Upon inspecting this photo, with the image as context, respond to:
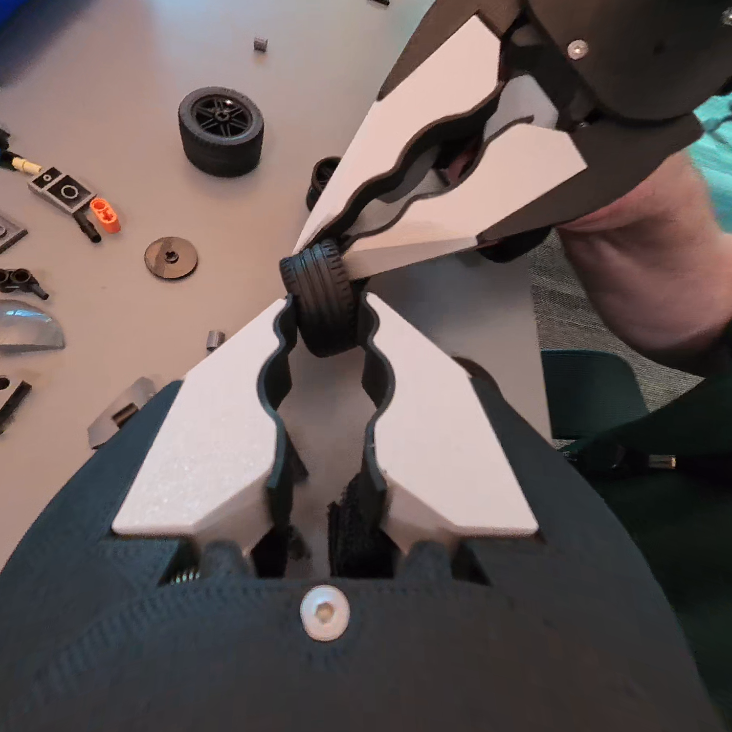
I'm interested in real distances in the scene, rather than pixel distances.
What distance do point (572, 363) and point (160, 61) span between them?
1.474 ft

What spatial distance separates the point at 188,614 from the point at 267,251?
0.579ft

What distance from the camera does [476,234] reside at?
138mm

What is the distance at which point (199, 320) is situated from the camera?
0.572ft

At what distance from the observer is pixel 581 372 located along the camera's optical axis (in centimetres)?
44.5

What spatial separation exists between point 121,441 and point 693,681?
3.61 inches

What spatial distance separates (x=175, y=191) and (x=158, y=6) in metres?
0.154

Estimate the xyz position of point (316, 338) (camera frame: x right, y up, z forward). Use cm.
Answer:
(-1.9, 1.1, 13.9)

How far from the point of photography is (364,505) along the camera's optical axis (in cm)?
8.4

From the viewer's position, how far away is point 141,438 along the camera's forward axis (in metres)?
0.075

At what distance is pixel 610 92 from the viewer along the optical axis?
0.125 meters

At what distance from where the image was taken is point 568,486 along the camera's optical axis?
7.5 cm

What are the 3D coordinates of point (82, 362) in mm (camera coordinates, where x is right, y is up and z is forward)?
(-119, 2, 153)

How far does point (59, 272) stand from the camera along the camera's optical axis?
160 mm

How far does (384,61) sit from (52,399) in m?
0.306

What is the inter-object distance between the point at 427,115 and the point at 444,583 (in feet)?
0.460

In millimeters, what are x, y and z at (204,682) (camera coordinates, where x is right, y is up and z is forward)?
(-18, -35, 44)

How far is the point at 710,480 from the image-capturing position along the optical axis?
10.14 inches
